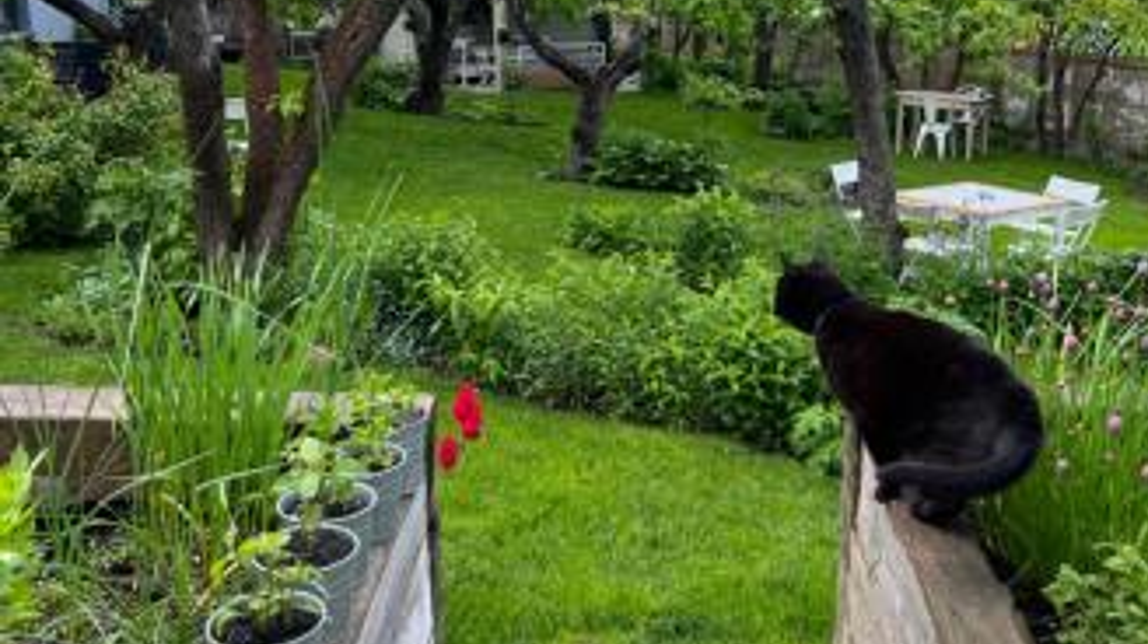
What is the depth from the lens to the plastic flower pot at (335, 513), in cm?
191.6
